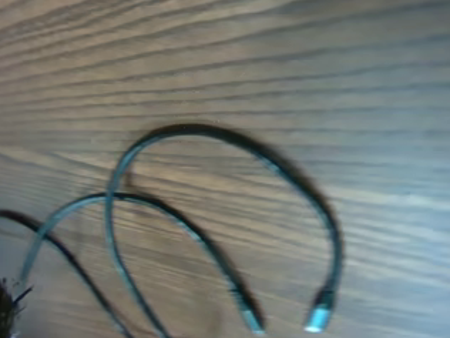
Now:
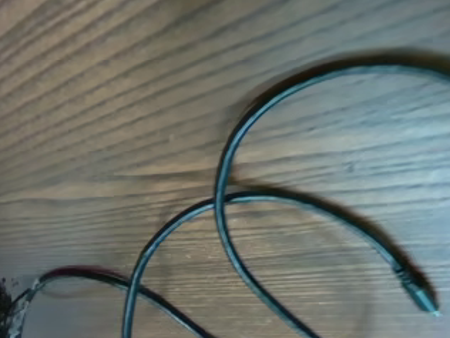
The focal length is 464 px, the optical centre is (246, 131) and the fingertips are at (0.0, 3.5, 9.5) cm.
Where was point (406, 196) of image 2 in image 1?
[244, 235]
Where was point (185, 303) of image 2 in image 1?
[90, 267]
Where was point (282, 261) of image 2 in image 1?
[159, 257]
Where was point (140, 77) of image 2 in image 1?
[76, 91]
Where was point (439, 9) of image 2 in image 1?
[266, 112]
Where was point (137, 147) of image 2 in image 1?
[69, 138]
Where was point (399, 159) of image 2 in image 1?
[239, 206]
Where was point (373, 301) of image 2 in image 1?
[221, 310]
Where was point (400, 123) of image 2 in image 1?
[241, 181]
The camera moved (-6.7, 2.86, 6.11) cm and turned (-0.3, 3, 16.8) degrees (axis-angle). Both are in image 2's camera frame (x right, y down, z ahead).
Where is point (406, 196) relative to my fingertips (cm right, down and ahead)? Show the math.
Match in image 1: (244, 235)
Lens distortion: small
Without the rotation = (244, 235) rotated by (0.3, -3, -16.8) degrees = (250, 232)
Shift in x = 250 − 406 = -156 px
Pixels from centre = 250 − 246 = 4 px
Depth = (focal length × move right − pixels from centre × move ahead) / shift = (464 × (-6.7) − 4 × 6.11) / (-156) = (-3108.8 − 24.44) / (-156) = -3133.24 / (-156) = 20.1 cm
Right of the camera = (x − centre x) × depth / focal length = (406 − 246) × 20.1 / 464 = 6.9 cm
Down from the camera = (y − centre y) × depth / focal length = (196 − 131) × 20.1 / 464 = 2.8 cm
From the fingertips = (right, down, depth) − fingertips = (6.9, 2.8, 20.1) − (0.0, 3.5, 9.5) = (6.9, -0.7, 10.6) cm
Would closing now pinch that exact spot? no
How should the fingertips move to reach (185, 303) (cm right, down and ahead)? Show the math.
Match in image 1: (90, 267)
Lens distortion: small
Without the rotation = (90, 267) rotated by (0.3, -3, -16.8) degrees = (110, 310)
Shift in x = 110 − 185 = -75 px
Pixels from centre = 110 − 246 = -136 px
Depth = (focal length × move right − pixels from centre × move ahead) / shift = (464 × (-6.7) − (-136) × 6.11) / (-75) = (-3108.8 − (-830.96)) / (-75) = -2277.84 / (-75) = 30.4 cm
Right of the camera = (x − centre x) × depth / focal length = (185 − 246) × 30.4 / 464 = -4.0 cm
Down from the camera = (y − centre y) × depth / focal length = (303 − 131) × 30.4 / 464 = 11.3 cm
From the fingertips = (right, down, depth) − fingertips = (-4.0, 11.3, 30.4) − (0.0, 3.5, 9.5) = (-4.0, 7.8, 20.9) cm
Would closing now pinch that exact spot? no
